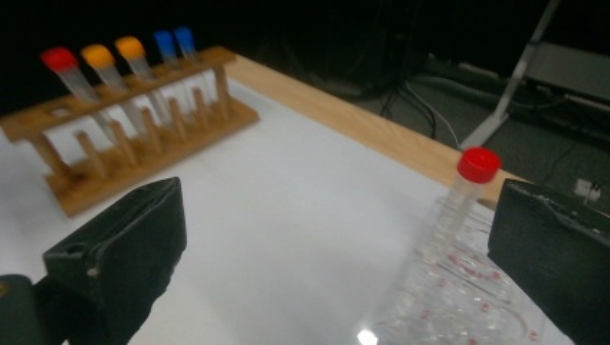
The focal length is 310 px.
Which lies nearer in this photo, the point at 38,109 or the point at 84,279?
the point at 84,279

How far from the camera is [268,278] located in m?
0.260

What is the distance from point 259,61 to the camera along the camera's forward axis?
155.8cm

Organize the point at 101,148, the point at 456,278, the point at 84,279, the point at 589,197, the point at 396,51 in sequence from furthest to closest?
1. the point at 396,51
2. the point at 589,197
3. the point at 101,148
4. the point at 456,278
5. the point at 84,279

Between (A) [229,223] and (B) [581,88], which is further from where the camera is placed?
(B) [581,88]

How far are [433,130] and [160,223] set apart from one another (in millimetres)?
1565

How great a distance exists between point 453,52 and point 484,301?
2.067m

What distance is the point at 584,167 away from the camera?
4.221 ft

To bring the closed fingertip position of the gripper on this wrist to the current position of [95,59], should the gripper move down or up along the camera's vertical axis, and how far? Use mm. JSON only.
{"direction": "up", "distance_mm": 112}

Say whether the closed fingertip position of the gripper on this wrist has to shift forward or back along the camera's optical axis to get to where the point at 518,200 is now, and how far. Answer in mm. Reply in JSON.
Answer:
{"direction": "back", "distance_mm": 36}

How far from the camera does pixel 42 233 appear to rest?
0.292 m

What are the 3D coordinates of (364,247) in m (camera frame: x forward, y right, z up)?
(0.282, 0.054, -0.069)

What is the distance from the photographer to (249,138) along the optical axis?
400 millimetres

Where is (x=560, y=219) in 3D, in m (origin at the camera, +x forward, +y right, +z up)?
(0.067, 0.055, -0.010)

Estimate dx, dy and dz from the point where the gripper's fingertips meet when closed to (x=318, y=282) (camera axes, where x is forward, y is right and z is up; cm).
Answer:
(14.5, 0.3, -8.5)

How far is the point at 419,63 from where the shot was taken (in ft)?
5.905

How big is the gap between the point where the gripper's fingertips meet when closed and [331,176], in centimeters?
24.0

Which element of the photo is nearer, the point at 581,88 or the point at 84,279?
the point at 84,279

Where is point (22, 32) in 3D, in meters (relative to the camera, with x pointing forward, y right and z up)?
(0.672, -0.609, 0.302)

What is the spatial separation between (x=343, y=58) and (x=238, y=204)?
1373 mm

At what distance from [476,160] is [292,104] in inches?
14.07

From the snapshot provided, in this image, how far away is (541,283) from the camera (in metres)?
0.071

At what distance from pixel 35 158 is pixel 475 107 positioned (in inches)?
70.23

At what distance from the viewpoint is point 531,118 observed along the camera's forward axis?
5.105 ft

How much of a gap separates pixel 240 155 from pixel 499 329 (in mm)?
296

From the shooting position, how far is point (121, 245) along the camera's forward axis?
0.061 m

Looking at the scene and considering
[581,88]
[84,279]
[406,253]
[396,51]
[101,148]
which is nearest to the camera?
[84,279]
